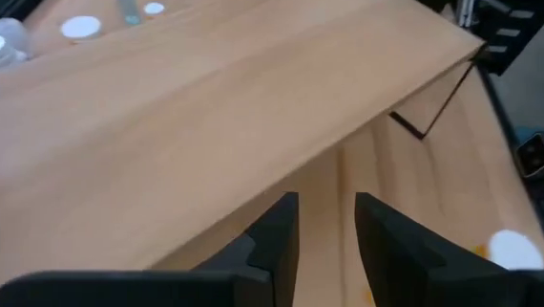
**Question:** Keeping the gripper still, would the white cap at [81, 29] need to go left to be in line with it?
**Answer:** no

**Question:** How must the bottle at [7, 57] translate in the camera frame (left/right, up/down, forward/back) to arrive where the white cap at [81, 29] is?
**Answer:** right by 51 mm, up by 48 mm, forward by 42 mm

